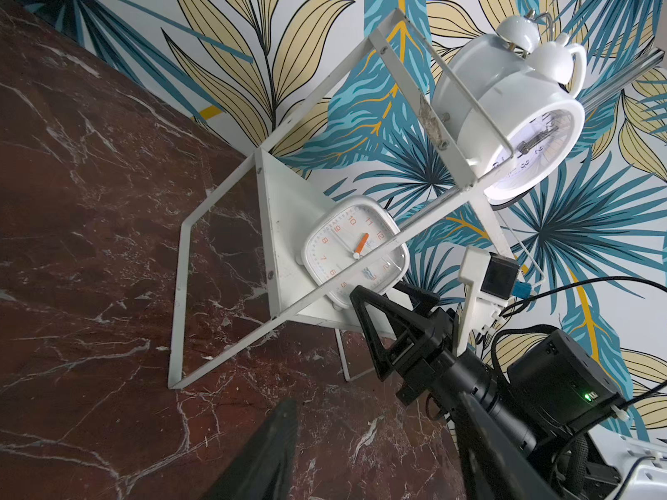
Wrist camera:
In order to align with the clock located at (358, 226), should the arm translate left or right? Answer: left
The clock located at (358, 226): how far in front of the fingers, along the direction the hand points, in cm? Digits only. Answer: 17.9
